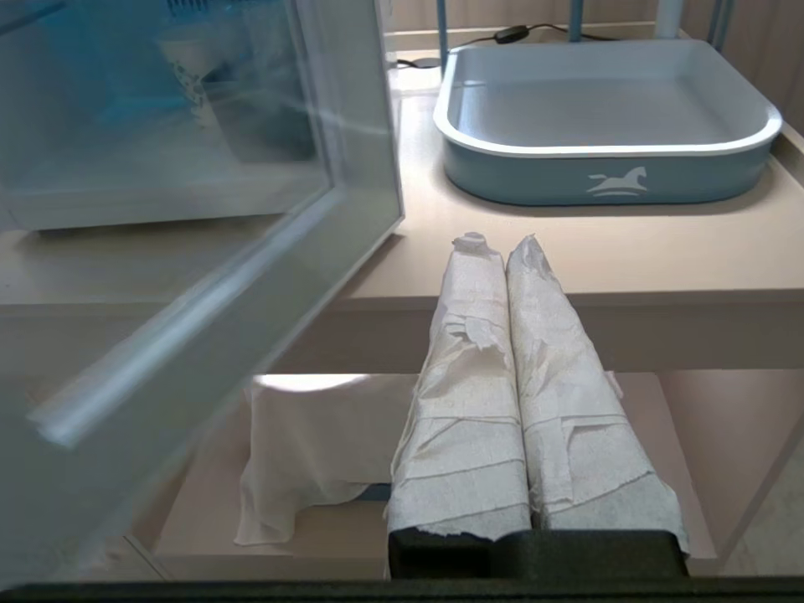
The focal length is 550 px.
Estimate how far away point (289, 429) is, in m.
0.74
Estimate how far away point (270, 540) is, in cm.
80.3
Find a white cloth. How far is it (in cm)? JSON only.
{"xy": [311, 445], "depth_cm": 75.0}
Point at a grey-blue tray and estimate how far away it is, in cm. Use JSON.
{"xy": [605, 118], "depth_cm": 68.5}
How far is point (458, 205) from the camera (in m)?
0.54
